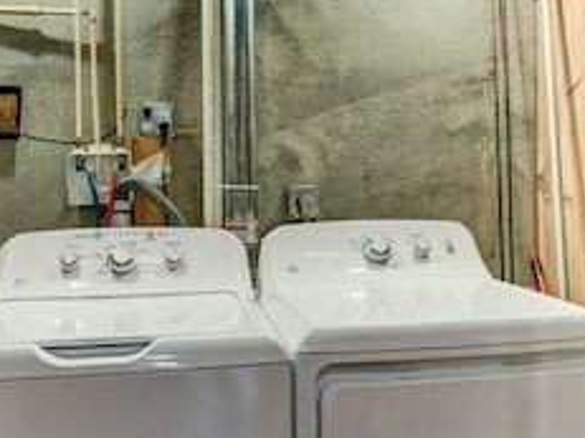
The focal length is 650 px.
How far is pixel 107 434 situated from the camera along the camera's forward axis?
1218 mm

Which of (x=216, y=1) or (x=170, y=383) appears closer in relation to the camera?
(x=170, y=383)

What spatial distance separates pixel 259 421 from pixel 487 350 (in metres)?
0.49

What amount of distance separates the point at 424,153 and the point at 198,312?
3.76 feet

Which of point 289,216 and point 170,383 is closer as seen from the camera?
point 170,383

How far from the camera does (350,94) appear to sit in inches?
89.6

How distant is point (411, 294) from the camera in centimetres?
174

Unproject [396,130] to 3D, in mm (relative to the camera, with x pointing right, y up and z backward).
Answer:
(364, 319, -2305)

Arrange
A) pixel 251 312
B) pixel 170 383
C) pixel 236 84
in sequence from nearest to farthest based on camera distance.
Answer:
pixel 170 383, pixel 251 312, pixel 236 84

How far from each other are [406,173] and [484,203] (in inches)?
12.2

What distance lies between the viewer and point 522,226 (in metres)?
2.37

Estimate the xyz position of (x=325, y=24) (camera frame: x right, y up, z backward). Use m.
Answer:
(0.11, 0.69, -2.25)

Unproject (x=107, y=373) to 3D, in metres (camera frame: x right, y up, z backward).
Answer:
(-0.34, -0.28, -1.21)

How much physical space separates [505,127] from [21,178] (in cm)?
168

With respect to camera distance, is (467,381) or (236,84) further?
(236,84)

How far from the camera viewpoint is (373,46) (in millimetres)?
2284

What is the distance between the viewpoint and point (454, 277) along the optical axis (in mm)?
1970

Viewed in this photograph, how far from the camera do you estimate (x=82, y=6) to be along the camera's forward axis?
6.88 ft

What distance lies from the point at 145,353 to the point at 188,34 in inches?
50.6

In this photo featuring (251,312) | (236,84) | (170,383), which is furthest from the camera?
(236,84)

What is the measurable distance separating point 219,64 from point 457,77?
87 cm

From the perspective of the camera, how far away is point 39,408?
1.19 m

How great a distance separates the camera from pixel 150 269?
1804mm
